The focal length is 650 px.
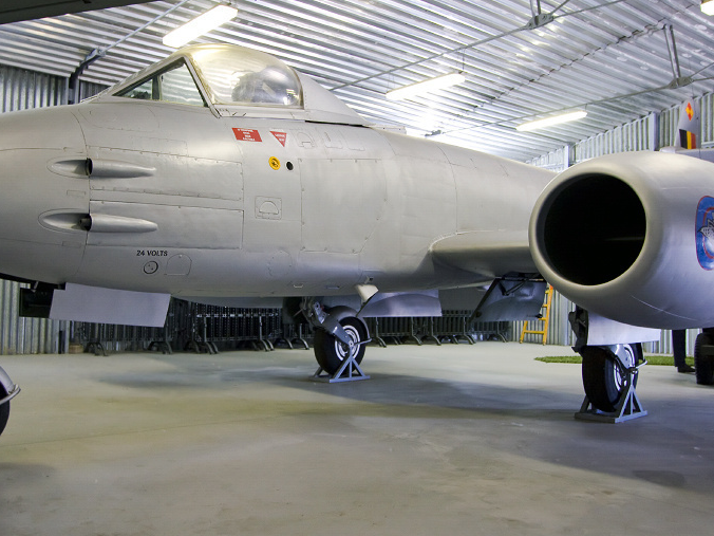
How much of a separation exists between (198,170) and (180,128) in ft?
1.22

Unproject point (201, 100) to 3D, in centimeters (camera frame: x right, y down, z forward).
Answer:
(-133, -142, 546)

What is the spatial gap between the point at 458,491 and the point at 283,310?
5.15m

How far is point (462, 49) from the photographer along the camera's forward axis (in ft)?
41.4

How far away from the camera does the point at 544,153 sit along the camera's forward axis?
20182 mm

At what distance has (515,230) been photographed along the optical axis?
25.0 ft

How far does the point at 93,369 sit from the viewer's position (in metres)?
9.81

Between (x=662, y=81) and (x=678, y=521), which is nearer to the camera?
(x=678, y=521)

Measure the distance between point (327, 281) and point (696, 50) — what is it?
11337 mm

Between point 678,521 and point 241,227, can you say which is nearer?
point 678,521

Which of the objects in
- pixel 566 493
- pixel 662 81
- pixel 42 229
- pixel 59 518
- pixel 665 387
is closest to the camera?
pixel 59 518

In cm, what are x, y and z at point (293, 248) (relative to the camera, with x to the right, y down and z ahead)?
(-57, -17, 570)

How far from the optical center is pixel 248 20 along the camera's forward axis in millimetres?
11064

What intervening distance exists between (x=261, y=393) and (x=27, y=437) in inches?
113

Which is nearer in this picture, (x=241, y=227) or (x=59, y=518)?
(x=59, y=518)

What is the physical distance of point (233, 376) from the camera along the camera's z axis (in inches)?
358

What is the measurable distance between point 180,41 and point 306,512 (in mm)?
9552

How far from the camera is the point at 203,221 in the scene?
16.6 ft

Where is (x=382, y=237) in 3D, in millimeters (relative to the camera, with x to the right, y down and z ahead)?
(253, -306, 6432)

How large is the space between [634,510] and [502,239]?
11.3ft

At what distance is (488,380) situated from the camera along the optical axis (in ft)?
30.5

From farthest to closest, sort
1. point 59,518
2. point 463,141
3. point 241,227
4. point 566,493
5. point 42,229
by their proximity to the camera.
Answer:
point 463,141
point 241,227
point 42,229
point 566,493
point 59,518

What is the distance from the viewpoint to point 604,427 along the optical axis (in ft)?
18.5
